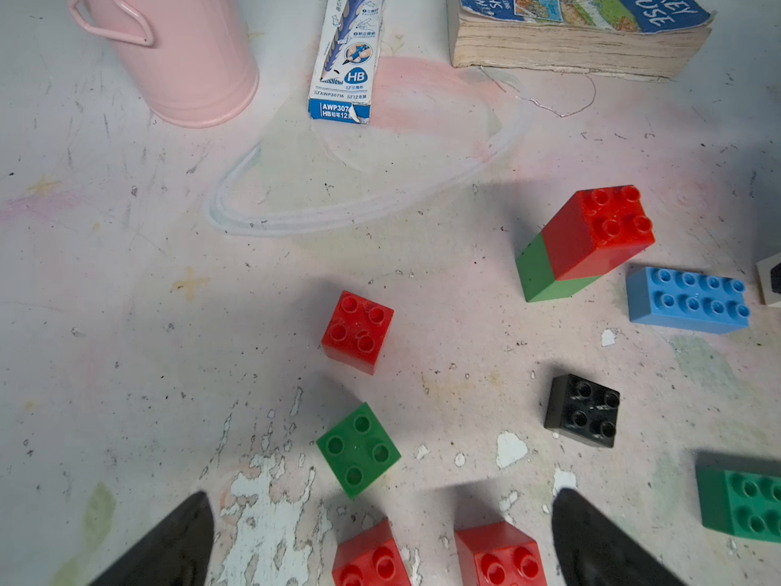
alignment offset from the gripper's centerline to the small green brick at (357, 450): 1.2 cm left / 5.4 cm down
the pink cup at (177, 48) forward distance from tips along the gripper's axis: 20.3 cm
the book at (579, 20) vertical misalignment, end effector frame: 14.7 cm up
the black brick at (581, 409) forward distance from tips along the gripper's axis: 9.1 cm
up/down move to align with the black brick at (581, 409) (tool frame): 5.8 cm down
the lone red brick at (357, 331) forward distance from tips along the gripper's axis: 9.9 cm
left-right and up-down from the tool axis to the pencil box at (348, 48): 2.8 cm left / 13.1 cm up
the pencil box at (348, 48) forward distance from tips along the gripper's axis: 28.0 cm
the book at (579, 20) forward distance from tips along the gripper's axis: 27.2 cm
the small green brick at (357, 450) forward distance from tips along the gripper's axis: 6.1 cm
